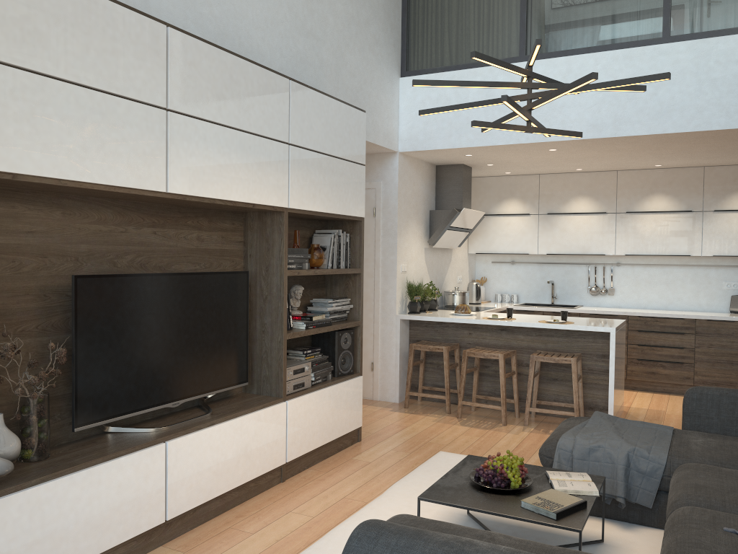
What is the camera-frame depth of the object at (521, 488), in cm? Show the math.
Edge pixels: (469, 477), (531, 484)
Physical size parallel to the image plane ≈ 29.5 cm
Size in the image = √((531 - 469)² + (484 - 477)²) = 62 px
Focal length ≈ 640 px
Depth = focal length · physical size / size in the image = 640 · 29.5 / 62 = 304.5 cm
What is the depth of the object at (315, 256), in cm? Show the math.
Edge pixels: (316, 244), (317, 268)
Physical size parallel to the image plane ≈ 17.0 cm
Size in the image = √((317 - 316)² + (268 - 244)²) = 24 px
Depth = focal length · physical size / size in the image = 640 · 17.0 / 24 = 453.3 cm
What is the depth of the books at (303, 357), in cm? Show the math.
Edge pixels: (286, 357), (323, 355)
Physical size parallel to the image plane ≈ 25.6 cm
Size in the image = √((323 - 286)² + (357 - 355)²) = 37 px
Depth = focal length · physical size / size in the image = 640 · 25.6 / 37 = 442.8 cm
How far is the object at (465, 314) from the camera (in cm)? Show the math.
Edge pixels: (450, 313), (475, 314)
Physical size parallel to the image plane ≈ 24.8 cm
Size in the image = √((475 - 450)² + (314 - 313)²) = 25 px
Depth = focal length · physical size / size in the image = 640 · 24.8 / 25 = 634.9 cm
